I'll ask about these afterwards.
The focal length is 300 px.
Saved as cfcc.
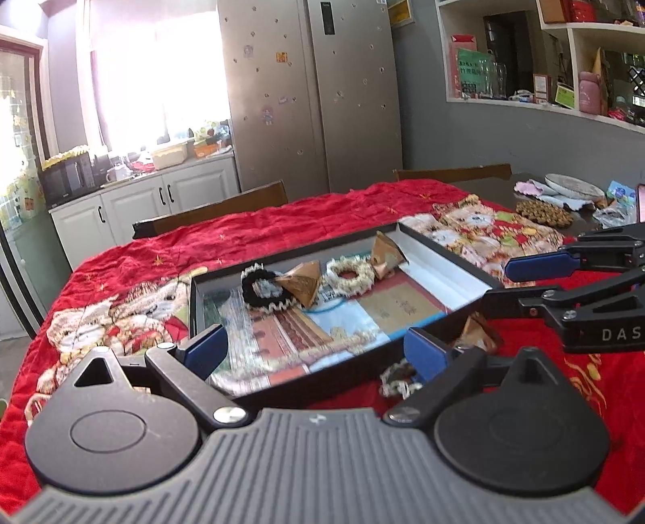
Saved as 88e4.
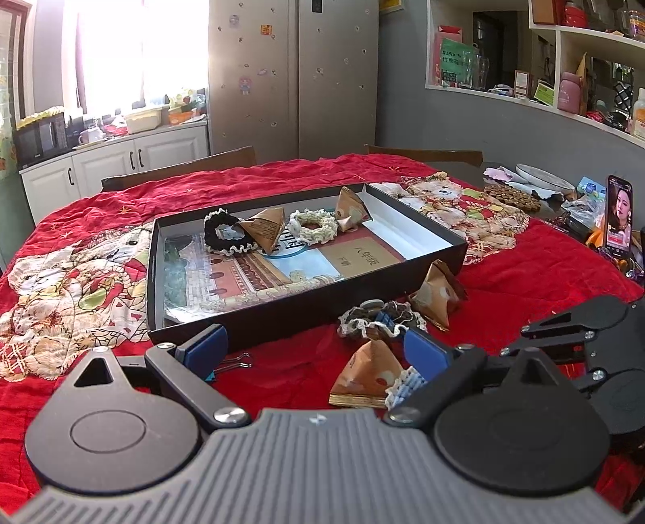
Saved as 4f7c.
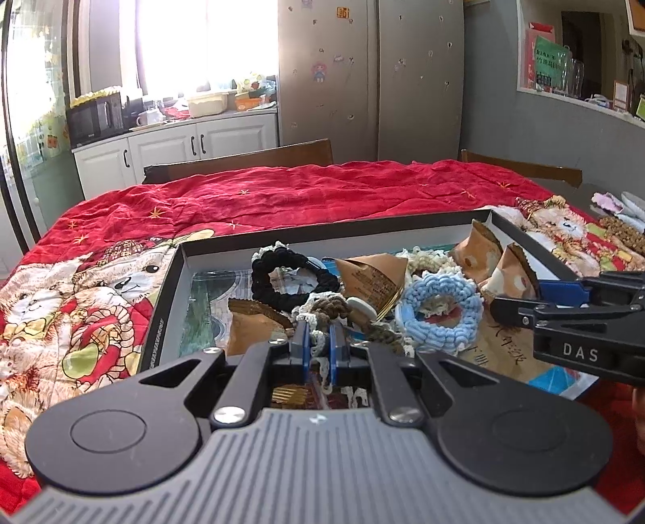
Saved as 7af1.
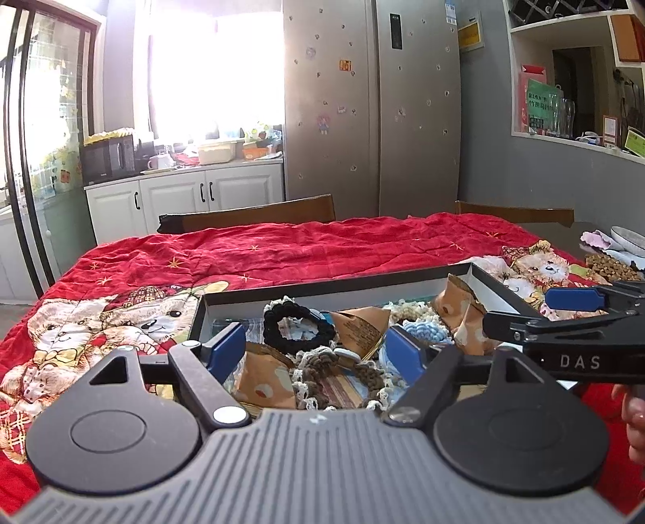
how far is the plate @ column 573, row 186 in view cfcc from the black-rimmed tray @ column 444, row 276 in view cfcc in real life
Approximately 691 mm.

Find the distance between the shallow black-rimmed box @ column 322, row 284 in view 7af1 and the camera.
Approximately 312 mm.

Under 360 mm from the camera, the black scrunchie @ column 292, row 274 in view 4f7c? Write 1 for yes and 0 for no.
1

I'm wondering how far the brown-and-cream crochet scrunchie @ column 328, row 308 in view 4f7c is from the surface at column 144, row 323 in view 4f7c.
Approximately 153 mm.

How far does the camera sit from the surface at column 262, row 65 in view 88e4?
Approximately 1218 mm.

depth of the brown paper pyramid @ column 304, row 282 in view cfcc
Approximately 341 mm.

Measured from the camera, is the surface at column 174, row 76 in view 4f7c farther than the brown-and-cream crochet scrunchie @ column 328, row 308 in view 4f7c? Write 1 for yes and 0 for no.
1

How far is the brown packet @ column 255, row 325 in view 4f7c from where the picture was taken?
Approximately 151 mm.

